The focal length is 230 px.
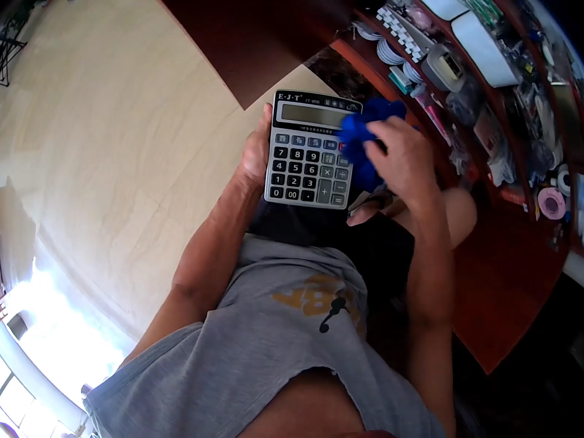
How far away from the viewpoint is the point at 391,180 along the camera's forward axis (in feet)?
0.870

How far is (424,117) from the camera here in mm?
692

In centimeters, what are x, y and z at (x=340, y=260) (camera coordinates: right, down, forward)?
(9.0, 7.6, 40.9)

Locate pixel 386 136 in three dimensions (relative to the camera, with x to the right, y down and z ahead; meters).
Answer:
(0.120, -0.104, 0.254)

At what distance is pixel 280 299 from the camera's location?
318 mm

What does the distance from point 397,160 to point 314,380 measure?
26.0 centimetres

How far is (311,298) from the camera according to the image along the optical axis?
1.046 ft

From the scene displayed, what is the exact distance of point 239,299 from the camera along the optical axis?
333 mm

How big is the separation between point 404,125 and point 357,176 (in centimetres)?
12.1

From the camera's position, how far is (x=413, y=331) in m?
0.290

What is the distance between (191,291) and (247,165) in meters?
0.212

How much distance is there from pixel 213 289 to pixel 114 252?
34.76 inches

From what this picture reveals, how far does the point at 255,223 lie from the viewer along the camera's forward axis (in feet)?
1.321

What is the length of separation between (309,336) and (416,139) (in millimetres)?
265

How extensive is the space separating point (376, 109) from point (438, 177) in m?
0.677

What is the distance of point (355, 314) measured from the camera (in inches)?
13.00

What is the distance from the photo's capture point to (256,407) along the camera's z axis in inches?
5.41

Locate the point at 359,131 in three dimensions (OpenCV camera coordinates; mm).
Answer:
(95, -123, 290)
